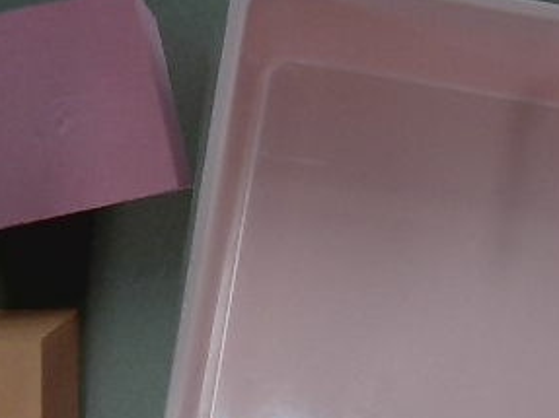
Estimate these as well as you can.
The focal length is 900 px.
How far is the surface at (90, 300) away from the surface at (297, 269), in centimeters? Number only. 7.3
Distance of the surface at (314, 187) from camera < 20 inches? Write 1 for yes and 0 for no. 1
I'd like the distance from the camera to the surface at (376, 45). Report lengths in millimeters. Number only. 278
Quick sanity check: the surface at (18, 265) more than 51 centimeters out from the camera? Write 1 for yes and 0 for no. 0
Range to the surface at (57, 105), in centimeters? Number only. 25.4
